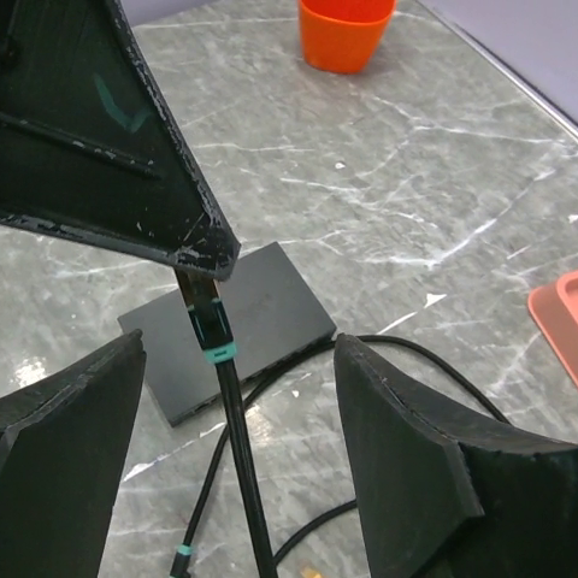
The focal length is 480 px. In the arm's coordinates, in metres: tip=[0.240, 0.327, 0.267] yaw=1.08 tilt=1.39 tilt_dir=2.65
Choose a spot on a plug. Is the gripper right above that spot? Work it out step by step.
Plug: at (210, 316)
Going straight down, the gripper lands at: (237, 360)
Gap right in the picture ≈ -0.009 m
Gap up in the picture ≈ 0.011 m
Picture right, in the arm's axes = (cos(yaw), sin(yaw)) = (cos(1.08), sin(1.08)) = (0.471, 0.882)
Picture up, in the arm's axes = (-sin(yaw), cos(yaw)) = (-0.882, 0.471)
Move = gap right × picture right + gap up × picture up = -0.009 × (0.471, 0.882) + 0.011 × (-0.882, 0.471) = (-0.014, -0.003) m
Goal = tip + move = (0.240, 0.327) + (-0.014, -0.003) = (0.226, 0.324) m
Distance to move = √((-0.014)² + (-0.003)²) = 0.014 m
Lined up (within 0.02 m)? 0.014 < 0.02, so yes
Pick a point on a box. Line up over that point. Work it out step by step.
Box: at (275, 307)
Going straight down, the gripper lands at: (237, 360)
Gap right in the picture ≈ 0.027 m
Gap up in the picture ≈ 0.126 m
Picture right, in the arm's axes = (cos(yaw), sin(yaw)) = (cos(1.08), sin(1.08)) = (0.471, 0.882)
Picture up, in the arm's axes = (-sin(yaw), cos(yaw)) = (-0.882, 0.471)
Move = gap right × picture right + gap up × picture up = 0.027 × (0.471, 0.882) + 0.126 × (-0.882, 0.471) = (-0.098, 0.083) m
Goal = tip + move = (0.240, 0.327) + (-0.098, 0.083) = (0.142, 0.410) m
Distance to move = √((-0.098)² + 0.083²) = 0.128 m
Lined up before the move (within 0.02 m)? 0.128 ≥ 0.02, so no
